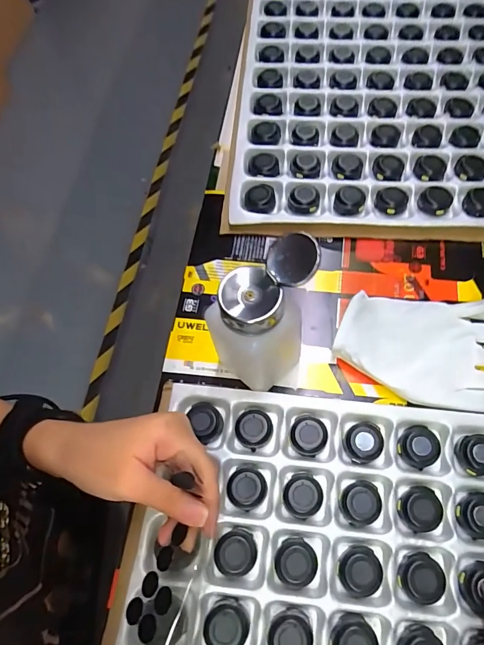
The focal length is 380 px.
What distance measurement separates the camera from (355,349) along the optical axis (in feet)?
0.974

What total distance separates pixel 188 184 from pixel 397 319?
128.1 cm

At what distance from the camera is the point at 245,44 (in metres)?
0.511

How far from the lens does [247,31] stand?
1.726 ft

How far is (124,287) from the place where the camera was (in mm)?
1365

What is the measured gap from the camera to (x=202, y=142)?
1.527m

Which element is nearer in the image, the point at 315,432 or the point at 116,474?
the point at 116,474

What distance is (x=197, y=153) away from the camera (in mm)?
1507

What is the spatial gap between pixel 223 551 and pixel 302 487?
0.069 m

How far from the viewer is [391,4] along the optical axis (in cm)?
51.9

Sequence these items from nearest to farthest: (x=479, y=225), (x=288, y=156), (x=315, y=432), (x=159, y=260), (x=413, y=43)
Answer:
(x=315, y=432) → (x=479, y=225) → (x=288, y=156) → (x=413, y=43) → (x=159, y=260)

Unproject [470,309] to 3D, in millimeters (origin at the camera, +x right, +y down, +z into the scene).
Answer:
(198, -9, 308)

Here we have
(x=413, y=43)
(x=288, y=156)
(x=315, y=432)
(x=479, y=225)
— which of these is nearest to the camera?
(x=315, y=432)

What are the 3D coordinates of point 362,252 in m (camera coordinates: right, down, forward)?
(0.116, -0.063, 0.358)

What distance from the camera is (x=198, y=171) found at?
1.463 metres

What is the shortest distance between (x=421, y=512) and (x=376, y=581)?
0.180 feet

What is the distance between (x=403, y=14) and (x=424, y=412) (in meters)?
0.511

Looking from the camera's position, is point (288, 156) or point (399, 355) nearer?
point (399, 355)

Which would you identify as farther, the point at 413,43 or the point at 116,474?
the point at 413,43

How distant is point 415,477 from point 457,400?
7.5 cm

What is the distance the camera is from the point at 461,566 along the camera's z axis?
8.73 inches

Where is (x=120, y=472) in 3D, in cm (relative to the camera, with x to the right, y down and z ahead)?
(-7.0, 9.1, 22.0)

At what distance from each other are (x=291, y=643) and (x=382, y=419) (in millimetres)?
160
